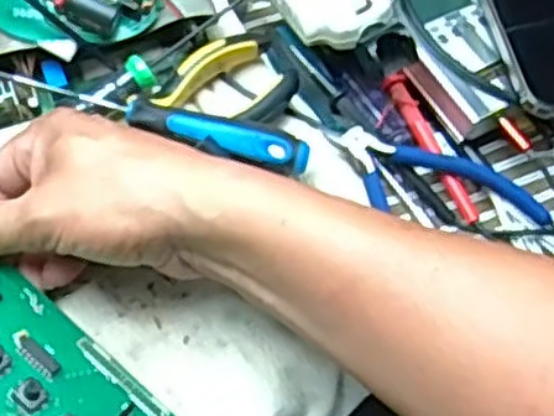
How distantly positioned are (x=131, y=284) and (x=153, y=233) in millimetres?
77

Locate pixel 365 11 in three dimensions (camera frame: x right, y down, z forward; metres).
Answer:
(0.045, -0.100, 0.451)

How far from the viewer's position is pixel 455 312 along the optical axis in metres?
0.31

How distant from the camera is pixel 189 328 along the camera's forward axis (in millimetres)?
414

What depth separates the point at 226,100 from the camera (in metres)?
0.48

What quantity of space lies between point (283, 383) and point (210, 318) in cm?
4.5

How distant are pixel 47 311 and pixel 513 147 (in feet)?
0.84

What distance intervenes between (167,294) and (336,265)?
120 millimetres

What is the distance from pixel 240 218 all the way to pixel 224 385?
0.10 metres

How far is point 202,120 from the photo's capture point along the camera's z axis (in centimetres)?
43.5

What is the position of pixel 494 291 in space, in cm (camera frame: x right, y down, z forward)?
(7.5, 2.9, 31.4)

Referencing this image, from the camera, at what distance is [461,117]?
46.7 centimetres

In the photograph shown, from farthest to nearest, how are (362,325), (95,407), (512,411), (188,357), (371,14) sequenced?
1. (371,14)
2. (188,357)
3. (95,407)
4. (362,325)
5. (512,411)

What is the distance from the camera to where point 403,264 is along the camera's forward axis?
327 millimetres

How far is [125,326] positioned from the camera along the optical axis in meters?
0.41

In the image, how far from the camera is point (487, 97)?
1.524 ft

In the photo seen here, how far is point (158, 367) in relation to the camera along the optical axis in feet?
1.33

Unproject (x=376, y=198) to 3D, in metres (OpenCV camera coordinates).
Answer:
(0.050, -0.005, 0.451)

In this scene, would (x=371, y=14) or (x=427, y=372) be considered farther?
(x=371, y=14)

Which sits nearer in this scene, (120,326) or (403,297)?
(403,297)

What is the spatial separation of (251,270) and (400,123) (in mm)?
163

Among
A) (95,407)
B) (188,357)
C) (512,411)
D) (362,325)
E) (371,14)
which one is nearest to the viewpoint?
(512,411)

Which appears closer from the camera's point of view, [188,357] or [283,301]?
[283,301]
